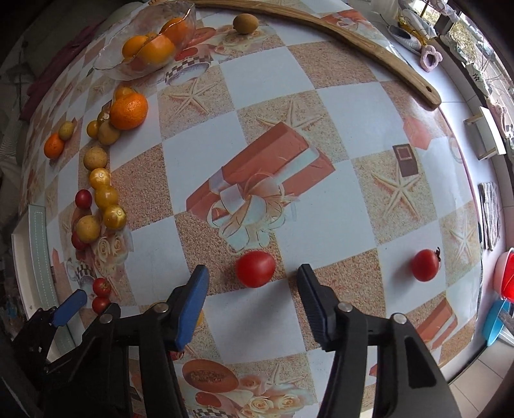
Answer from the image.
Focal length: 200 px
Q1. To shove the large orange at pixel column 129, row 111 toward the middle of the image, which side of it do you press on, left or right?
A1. Left

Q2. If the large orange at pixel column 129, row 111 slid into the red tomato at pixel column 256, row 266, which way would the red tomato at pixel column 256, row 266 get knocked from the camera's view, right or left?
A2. Right

